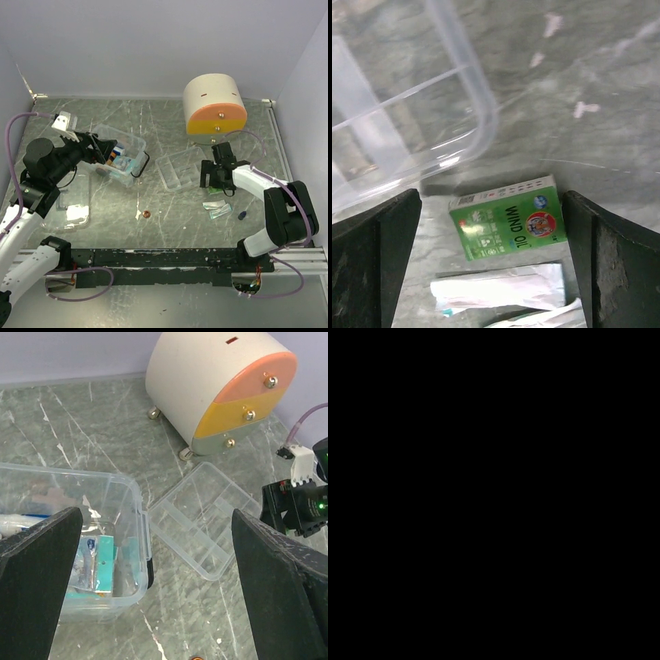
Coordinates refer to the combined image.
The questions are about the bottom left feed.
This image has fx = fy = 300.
Measured only along the gripper's pointing direction, how far away from the fingertips is the kit @ 39,472? A rough figure will do.

Roughly 16 centimetres.

The kit @ 39,472 on the left side of the tool? Return a boolean.

true

